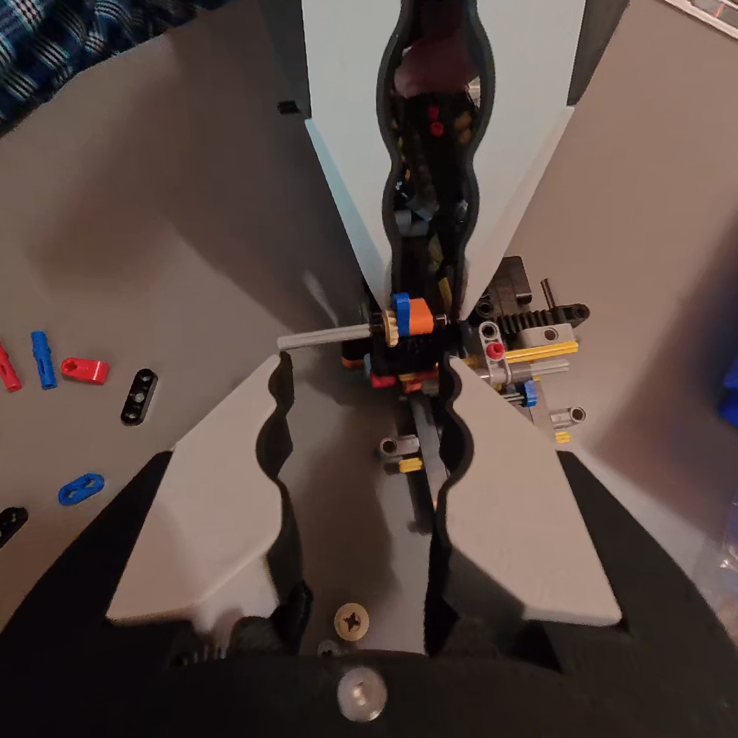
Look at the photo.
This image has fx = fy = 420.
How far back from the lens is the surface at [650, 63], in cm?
24.3 cm
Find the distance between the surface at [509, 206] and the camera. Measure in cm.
12.4 cm
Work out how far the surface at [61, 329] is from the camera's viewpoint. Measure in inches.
7.1 in
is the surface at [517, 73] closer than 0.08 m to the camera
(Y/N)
N
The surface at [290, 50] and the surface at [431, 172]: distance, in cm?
7.6 cm
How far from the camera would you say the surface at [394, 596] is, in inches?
6.2 in
